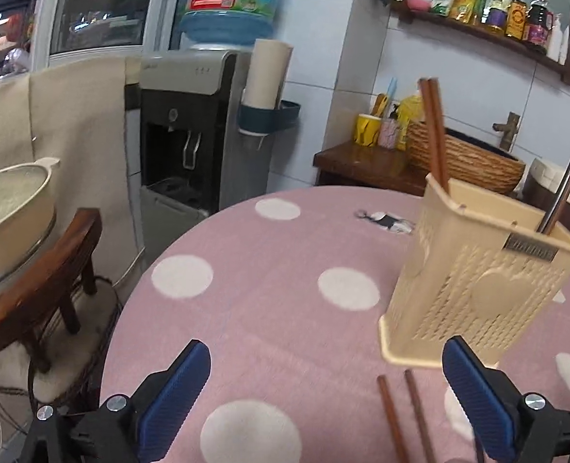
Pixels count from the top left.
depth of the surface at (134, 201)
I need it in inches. 34.9 in
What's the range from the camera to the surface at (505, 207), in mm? 206 mm
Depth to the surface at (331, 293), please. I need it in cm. 30.8 cm
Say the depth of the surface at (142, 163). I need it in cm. 81.4 cm
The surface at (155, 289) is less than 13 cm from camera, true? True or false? False
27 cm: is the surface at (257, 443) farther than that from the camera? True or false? False
